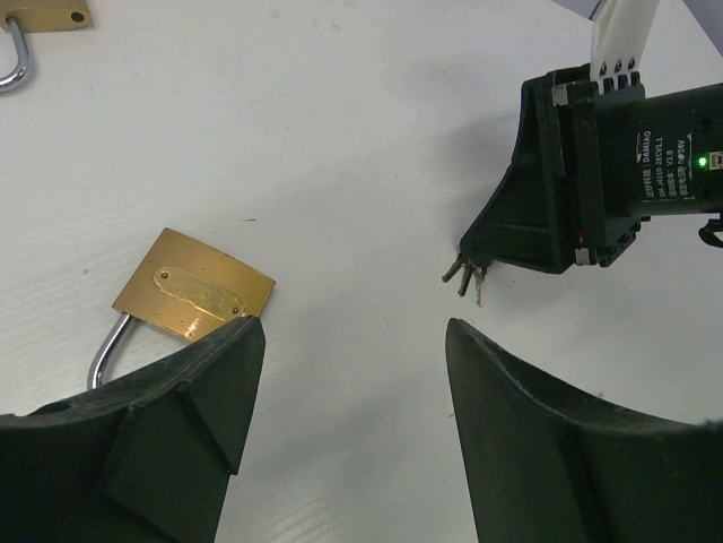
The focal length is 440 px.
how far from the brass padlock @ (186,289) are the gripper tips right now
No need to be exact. I estimate 117 mm.
